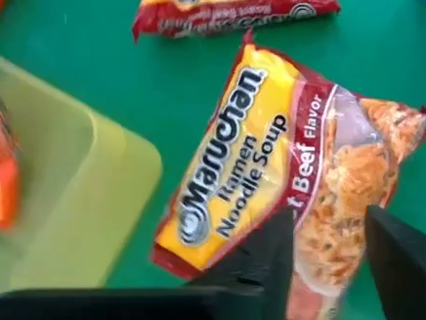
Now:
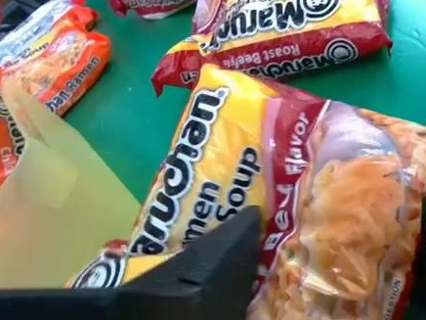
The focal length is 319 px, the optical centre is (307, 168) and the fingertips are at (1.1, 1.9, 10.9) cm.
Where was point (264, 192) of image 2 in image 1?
[287, 147]
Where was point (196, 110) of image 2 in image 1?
[242, 82]
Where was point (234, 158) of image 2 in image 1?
[268, 120]
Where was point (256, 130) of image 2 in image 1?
[286, 103]
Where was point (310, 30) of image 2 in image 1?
out of view
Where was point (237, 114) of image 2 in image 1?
[273, 90]
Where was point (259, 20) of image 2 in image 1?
out of view
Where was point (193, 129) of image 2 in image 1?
[240, 97]
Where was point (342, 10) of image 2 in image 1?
out of view
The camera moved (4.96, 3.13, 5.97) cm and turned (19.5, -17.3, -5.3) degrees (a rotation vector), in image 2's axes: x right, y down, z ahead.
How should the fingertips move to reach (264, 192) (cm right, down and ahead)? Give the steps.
In image 1: (287, 147)
Lens distortion: small
With the camera's turn undone = (287, 147) rotated by (-19.5, 17.3, 5.3) degrees = (384, 262)
Disparity in x = 384 - 264 = 120 px
Pixels from centre = 384 - 307 = 77 px
Depth = (focal length * move right - pixels from centre * move ahead) / disparity = (319 * 4.96 - 77 * 5.97) / 120 = (1582.24 - 459.69) / 120 = 1122.55 / 120 = 9.4 cm
Right of the camera = (x - centre x) * depth / focal length = (264 - 307) * 9.4 / 319 = -1.3 cm
Down from the camera = (y - centre y) * depth / focal length = (192 - 168) * 9.4 / 319 = 0.7 cm
Offset = (right, down, depth) - fingertips = (-1.3, 0.7, 9.4) - (1.1, 1.9, 10.9) = (-2.4, -1.2, -1.5) cm
Between the fingers? maybe
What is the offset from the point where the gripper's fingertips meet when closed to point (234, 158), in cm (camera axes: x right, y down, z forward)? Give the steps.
In image 1: (268, 120)
Lens distortion: small
With the camera's turn undone = (268, 120) rotated by (-19.5, 17.3, 5.3) degrees = (366, 232)
Disparity in x = 366 - 234 = 132 px
Pixels from centre = 366 - 307 = 59 px
Depth = (focal length * move right - pixels from centre * move ahead) / disparity = (319 * 4.96 - 59 * 5.97) / 132 = (1582.24 - 352.23) / 132 = 1230.01 / 132 = 9.3 cm
Right of the camera = (x - centre x) * depth / focal length = (234 - 307) * 9.3 / 319 = -2.1 cm
Down from the camera = (y - centre y) * depth / focal length = (158 - 168) * 9.3 / 319 = -0.3 cm
Offset = (right, down, depth) - fingertips = (-2.1, -0.3, 9.3) - (1.1, 1.9, 10.9) = (-3.2, -2.2, -1.6) cm
Between the fingers? no
